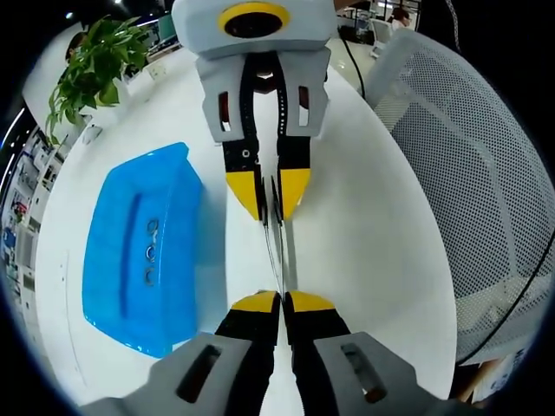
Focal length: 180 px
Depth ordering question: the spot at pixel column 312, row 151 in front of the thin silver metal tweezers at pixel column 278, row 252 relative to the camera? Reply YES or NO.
NO.
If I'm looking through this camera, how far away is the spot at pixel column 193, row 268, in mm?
140 mm.
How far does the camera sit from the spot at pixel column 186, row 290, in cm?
11.8 cm.
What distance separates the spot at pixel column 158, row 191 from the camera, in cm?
17.9 cm.
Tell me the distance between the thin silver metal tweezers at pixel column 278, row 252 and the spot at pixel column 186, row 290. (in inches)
3.2 in.
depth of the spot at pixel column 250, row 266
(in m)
0.139 m.
